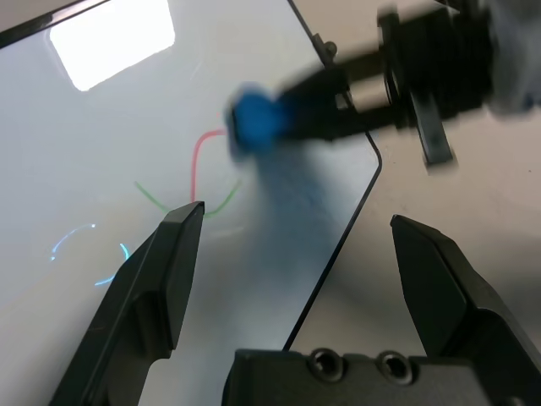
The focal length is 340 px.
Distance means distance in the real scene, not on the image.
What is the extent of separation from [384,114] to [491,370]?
0.465 ft

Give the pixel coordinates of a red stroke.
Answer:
(193, 168)

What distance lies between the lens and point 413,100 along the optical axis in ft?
0.559

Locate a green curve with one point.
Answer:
[151, 198]

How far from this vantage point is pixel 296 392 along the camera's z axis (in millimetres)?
55

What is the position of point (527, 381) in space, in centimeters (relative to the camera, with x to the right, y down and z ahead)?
(5.2, 3.6, 6.8)

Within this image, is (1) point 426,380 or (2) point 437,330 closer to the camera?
(1) point 426,380

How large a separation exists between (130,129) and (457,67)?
7.14 inches

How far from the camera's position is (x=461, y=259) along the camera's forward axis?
91 millimetres

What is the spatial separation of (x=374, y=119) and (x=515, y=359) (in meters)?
0.144

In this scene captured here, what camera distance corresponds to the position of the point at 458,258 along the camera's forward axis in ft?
0.299

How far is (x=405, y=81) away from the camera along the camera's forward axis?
169 millimetres

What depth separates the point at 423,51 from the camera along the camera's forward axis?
0.166 meters

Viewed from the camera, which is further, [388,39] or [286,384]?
[388,39]

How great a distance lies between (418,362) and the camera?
0.062m

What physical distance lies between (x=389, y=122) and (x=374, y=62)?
0.036 metres

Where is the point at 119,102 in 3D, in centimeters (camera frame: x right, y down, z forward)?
(-9.1, -6.2, 20.1)

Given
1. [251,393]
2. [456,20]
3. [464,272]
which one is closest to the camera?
[251,393]

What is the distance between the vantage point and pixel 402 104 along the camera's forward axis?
0.581ft
